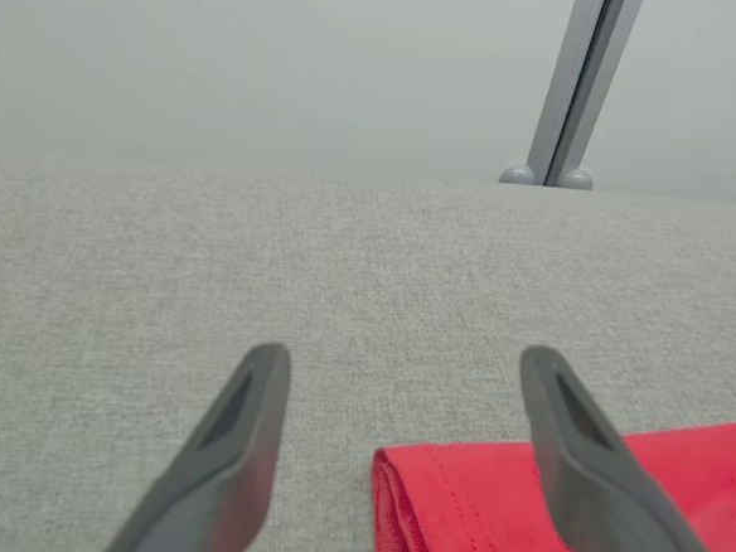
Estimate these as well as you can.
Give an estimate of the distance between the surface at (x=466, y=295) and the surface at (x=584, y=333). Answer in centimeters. Straight line: 5.2 centimeters.
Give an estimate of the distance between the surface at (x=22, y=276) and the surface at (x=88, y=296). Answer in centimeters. Straight line: 3.2 centimeters.
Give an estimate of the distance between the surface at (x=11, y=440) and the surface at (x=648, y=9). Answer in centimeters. Straight line: 63.0 centimeters.
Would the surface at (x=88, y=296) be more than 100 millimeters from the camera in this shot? yes
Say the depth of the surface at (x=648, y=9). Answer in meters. 0.590 meters or so.
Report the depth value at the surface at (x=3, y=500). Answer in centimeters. Estimated at 17.5 centimeters.
